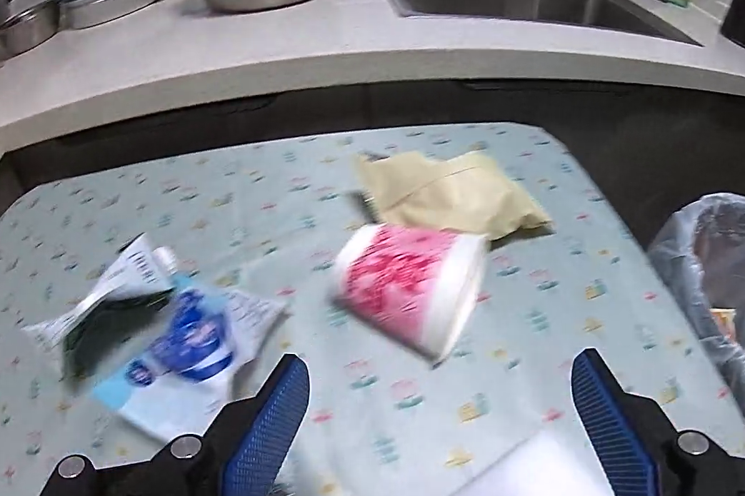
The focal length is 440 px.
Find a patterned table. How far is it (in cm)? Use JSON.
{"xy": [508, 404], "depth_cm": 25.0}
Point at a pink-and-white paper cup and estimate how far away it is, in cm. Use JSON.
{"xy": [411, 285], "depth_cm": 25.7}
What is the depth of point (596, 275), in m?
0.33
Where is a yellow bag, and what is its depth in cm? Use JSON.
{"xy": [454, 195], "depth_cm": 30.8}
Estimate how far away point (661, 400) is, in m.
0.25
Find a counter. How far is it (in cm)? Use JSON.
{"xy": [293, 60], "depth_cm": 42.3}
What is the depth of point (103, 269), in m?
0.29
